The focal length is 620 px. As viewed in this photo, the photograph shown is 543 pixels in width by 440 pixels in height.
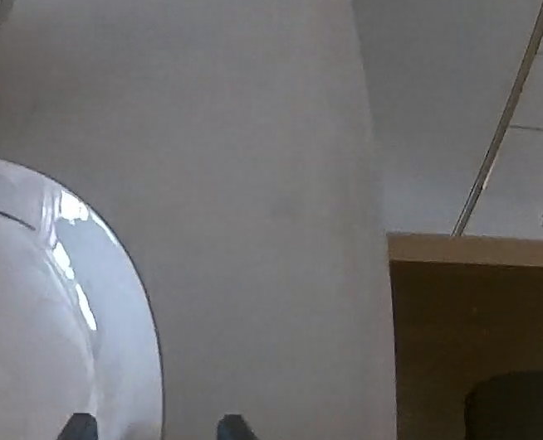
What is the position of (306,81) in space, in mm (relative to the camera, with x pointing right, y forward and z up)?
(18, 293, 66)

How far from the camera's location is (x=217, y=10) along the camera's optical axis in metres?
0.328

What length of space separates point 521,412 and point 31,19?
1.643 ft

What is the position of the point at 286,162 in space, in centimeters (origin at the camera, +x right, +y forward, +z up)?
(0.7, 26.0, 2.4)

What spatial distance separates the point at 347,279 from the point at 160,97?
0.125m

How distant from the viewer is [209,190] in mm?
249

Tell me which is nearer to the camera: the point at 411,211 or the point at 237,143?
the point at 237,143

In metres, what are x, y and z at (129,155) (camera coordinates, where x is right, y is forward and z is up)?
(-0.060, 0.260, 0.028)

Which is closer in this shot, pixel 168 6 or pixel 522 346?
pixel 168 6

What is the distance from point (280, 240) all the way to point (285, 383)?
58 millimetres

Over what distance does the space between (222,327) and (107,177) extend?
0.281ft

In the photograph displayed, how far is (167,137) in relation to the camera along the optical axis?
26.7 centimetres

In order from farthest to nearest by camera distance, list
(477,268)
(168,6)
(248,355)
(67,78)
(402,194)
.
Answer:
(477,268) → (402,194) → (168,6) → (67,78) → (248,355)

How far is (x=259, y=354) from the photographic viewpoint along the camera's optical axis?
0.207 metres

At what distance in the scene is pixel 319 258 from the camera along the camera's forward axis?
0.231 metres

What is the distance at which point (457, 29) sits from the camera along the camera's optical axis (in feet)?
2.416

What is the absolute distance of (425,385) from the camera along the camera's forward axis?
3.206 feet

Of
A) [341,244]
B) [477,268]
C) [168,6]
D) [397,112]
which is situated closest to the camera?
[341,244]

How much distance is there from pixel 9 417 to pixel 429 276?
995 mm

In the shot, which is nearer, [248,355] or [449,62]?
[248,355]

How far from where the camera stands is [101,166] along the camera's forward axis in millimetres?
256

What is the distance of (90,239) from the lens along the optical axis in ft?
0.593

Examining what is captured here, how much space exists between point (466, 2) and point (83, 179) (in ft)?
1.993
